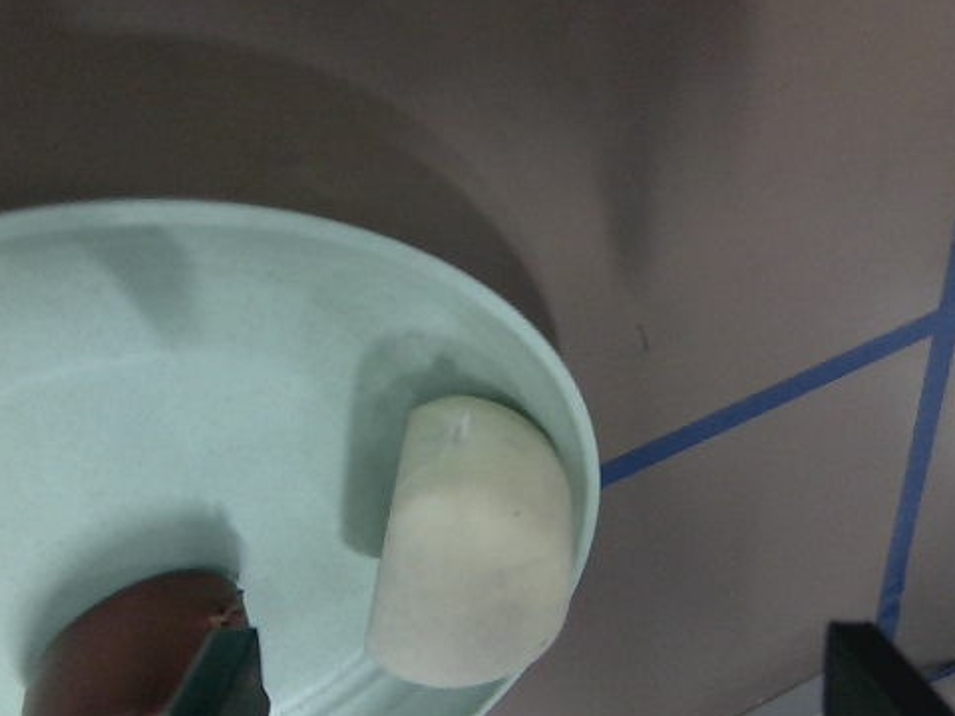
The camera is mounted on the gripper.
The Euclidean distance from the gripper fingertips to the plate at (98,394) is 4 inches.
